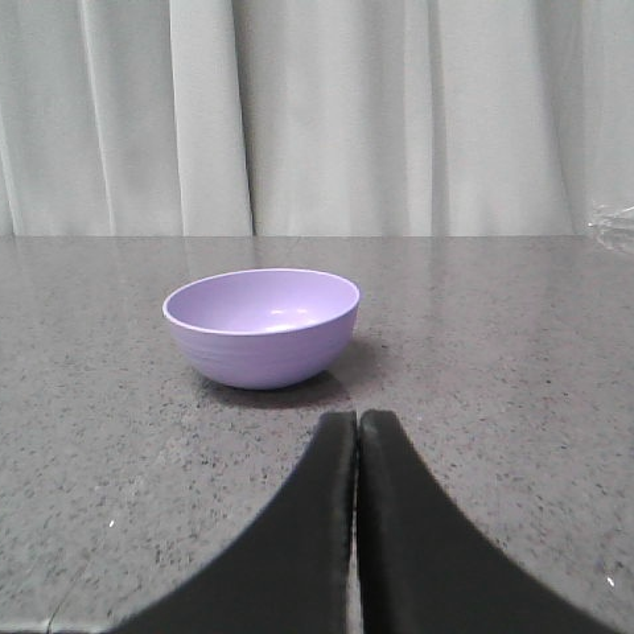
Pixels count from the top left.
Question: fingertips to the lavender bowl located at 288,309 under 9.2 inches? True or false?
Answer: False

